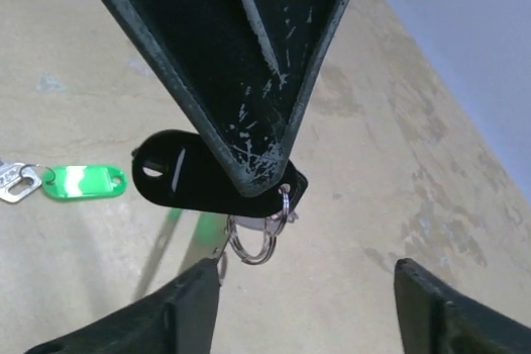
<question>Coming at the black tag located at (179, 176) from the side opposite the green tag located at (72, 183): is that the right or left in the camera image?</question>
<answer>Right.</answer>
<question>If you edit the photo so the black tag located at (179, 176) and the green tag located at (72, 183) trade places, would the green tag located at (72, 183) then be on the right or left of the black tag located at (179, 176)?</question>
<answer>Right.</answer>
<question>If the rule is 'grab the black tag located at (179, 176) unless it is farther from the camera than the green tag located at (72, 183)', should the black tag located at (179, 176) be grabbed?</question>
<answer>Yes.</answer>
